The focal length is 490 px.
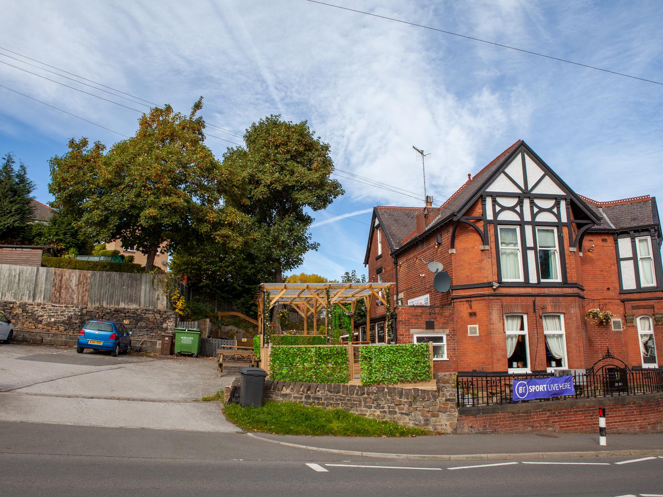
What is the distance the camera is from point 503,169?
1911 cm

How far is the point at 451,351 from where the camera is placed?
18.1 metres

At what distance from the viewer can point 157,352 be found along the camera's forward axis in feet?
74.2

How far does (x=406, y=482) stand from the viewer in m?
7.58

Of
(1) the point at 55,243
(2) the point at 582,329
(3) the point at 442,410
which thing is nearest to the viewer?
(3) the point at 442,410

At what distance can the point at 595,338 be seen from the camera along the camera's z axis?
19.7 meters

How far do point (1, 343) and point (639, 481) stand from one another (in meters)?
22.6

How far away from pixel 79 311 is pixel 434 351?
1692 centimetres

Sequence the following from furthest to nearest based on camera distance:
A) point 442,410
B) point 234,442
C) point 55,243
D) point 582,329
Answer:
point 55,243 → point 582,329 → point 442,410 → point 234,442

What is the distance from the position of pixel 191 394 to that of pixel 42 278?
46.4ft

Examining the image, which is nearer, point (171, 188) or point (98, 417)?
point (98, 417)

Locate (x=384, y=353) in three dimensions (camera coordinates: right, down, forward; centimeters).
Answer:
(142, 282, 1307)

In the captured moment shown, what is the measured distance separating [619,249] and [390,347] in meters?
13.4

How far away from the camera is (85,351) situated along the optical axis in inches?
804

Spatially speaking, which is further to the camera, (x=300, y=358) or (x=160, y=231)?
(x=160, y=231)

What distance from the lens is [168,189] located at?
76.6 ft

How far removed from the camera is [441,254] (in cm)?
1987

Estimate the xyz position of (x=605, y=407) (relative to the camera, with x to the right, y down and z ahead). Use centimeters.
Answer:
(806, 468, 1458)

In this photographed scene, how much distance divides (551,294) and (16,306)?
2361 centimetres

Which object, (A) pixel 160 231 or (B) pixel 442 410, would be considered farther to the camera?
(A) pixel 160 231

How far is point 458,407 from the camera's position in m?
12.6

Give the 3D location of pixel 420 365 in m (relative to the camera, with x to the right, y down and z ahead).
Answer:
(2.42, 3.17, 13.24)

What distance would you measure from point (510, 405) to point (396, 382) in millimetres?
3117
